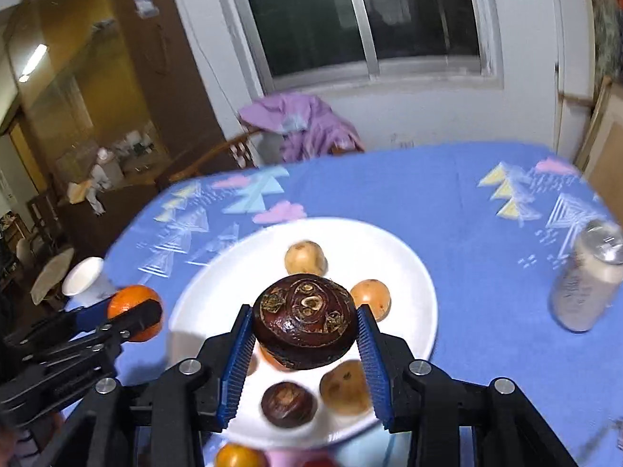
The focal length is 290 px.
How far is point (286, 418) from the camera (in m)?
0.185
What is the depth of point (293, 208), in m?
0.443
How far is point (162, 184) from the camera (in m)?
1.046
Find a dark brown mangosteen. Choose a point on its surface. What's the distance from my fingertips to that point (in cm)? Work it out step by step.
Where the fingertips would meet: pixel (309, 318), depth ≈ 12.9 cm
Dark brown mangosteen: pixel (305, 323), depth ≈ 11.6 cm
Ahead = object depth − fingertip depth = 11.6 − 12.9 = -1.3 cm
Right of the fingertips ≈ -0.2 cm
Down from the fingertips ≈ -0.2 cm
Total distance = √(ahead² + right² + down²) = √((-1.3)² + (-0.2)² + (-0.2)²) = 1.3 cm
